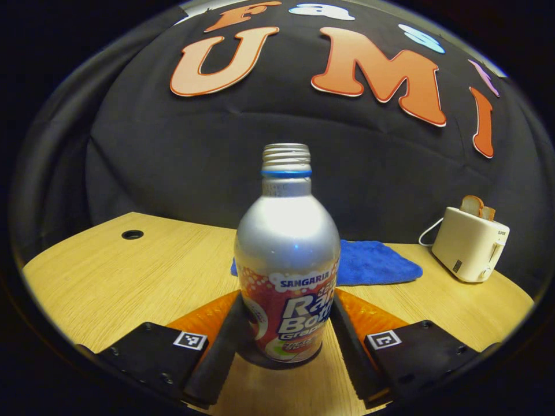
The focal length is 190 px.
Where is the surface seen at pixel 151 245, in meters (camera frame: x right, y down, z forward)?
(-0.251, 0.083, 0.298)

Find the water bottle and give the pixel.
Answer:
[287,260]

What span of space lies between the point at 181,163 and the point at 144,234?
20.9cm

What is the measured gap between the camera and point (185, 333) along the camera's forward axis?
0.065 m

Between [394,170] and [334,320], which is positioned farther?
[394,170]

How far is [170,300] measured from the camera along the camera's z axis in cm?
17.7

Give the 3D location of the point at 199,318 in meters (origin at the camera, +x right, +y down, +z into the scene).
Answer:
(-0.049, 0.076, 0.086)

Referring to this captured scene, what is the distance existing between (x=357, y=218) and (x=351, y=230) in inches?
1.43

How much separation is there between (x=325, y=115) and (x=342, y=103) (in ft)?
0.173

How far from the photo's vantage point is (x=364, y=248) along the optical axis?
338mm

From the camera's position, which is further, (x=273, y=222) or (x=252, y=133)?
(x=252, y=133)

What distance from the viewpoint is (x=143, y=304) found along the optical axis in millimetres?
154

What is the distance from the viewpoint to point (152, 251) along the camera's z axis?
280 millimetres

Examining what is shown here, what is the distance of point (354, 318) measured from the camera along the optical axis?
8.5 centimetres

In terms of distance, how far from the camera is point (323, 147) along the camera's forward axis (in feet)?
1.156

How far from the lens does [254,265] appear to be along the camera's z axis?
8.6 cm

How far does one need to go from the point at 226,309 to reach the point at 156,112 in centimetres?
53.9

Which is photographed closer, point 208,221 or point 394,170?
point 394,170
